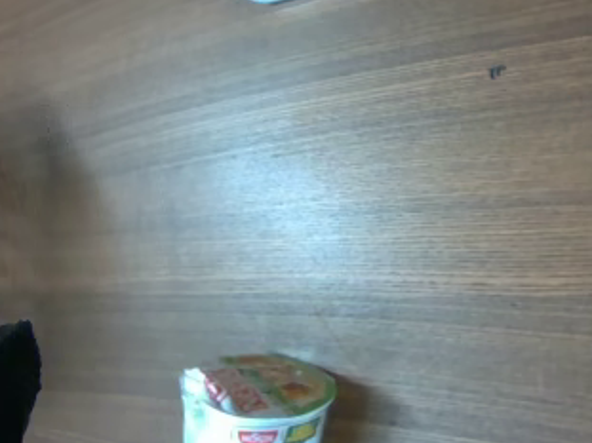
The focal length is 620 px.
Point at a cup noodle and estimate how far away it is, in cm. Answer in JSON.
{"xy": [256, 398], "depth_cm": 36.6}
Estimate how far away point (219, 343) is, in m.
0.460
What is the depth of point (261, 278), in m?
0.452
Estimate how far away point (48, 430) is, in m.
0.536
